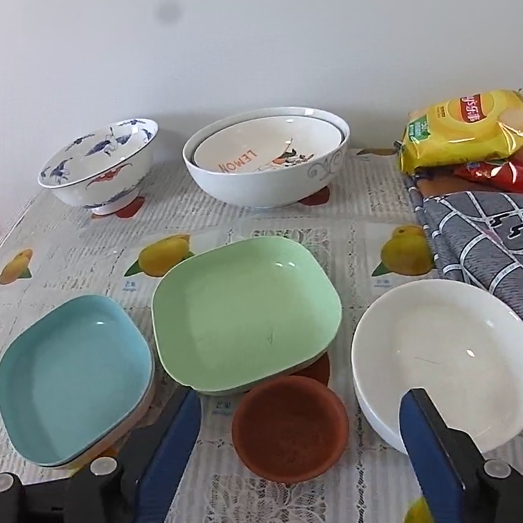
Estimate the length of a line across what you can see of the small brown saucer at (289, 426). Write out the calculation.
True span ≈ 7.3 cm
Edges: (237, 456), (343, 403)
Apparent span = √((343 − 237)² + (456 − 403)²) = 119 px
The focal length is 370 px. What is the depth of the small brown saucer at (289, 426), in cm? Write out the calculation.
Depth = focal length × true span ÷ apparent span = 370 × 7.3 ÷ 119 = 22.7 cm
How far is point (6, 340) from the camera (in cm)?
31.3
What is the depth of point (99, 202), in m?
0.408
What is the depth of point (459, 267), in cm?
29.5
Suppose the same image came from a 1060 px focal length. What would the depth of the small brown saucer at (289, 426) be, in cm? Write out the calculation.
Depth = focal length × true span ÷ apparent span = 1060 × 7.3 ÷ 119 = 65.0 cm
